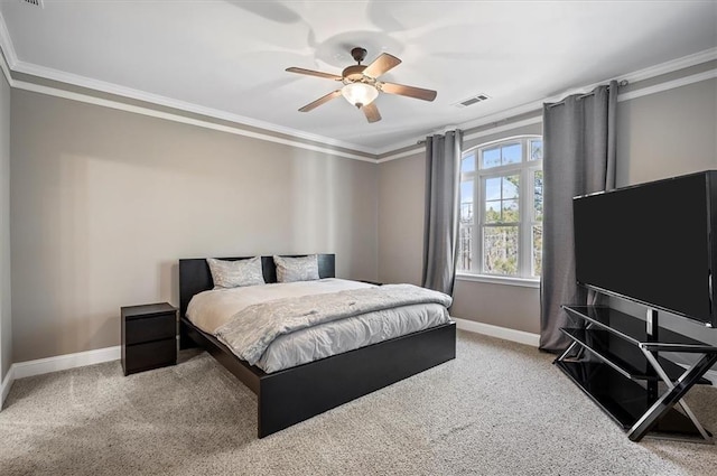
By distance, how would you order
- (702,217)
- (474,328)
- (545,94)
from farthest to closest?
(474,328)
(545,94)
(702,217)

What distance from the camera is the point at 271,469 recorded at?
1823mm

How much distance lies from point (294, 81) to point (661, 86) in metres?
3.38

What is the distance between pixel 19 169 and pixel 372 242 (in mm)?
4390

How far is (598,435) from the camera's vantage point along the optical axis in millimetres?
2148

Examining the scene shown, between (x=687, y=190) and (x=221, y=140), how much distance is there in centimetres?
440

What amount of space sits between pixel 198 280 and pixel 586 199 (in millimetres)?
4087

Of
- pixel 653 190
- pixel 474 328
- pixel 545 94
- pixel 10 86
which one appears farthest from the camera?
pixel 474 328

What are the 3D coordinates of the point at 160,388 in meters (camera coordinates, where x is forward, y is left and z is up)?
(2.77, 1.64, -1.24)

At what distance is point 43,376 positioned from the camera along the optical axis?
300cm

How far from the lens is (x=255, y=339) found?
7.21ft

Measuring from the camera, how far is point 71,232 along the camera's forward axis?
3.20 meters

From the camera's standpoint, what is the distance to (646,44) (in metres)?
2.67

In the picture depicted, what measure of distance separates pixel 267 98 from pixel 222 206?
1416 mm

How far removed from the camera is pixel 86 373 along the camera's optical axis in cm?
307

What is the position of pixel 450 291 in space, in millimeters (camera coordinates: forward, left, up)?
(4590, -1265, -736)

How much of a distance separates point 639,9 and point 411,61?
157 centimetres

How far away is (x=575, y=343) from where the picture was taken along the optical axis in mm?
3234

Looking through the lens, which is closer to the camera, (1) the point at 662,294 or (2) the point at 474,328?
(1) the point at 662,294

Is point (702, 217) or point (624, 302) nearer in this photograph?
point (702, 217)

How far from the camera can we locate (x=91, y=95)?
331 cm

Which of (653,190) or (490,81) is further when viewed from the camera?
(490,81)

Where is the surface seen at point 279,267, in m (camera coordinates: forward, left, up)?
(4.40, 1.04, -0.38)
